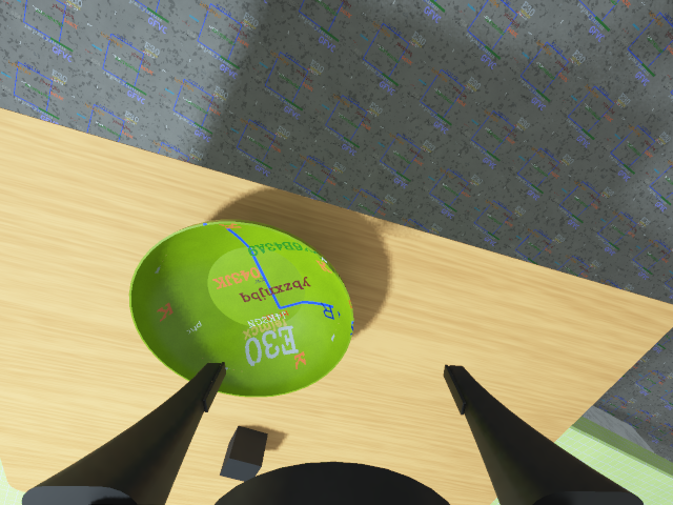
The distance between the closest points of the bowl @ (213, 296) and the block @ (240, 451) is 94 mm.
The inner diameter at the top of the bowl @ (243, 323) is 130 mm.
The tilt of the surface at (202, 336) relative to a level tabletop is 41 deg.
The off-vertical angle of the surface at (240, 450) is 0 deg.
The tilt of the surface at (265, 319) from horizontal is 0 deg.
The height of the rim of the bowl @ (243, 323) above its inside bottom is 35 mm.
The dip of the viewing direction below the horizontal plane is 62 deg.
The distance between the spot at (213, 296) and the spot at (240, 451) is 155 mm.
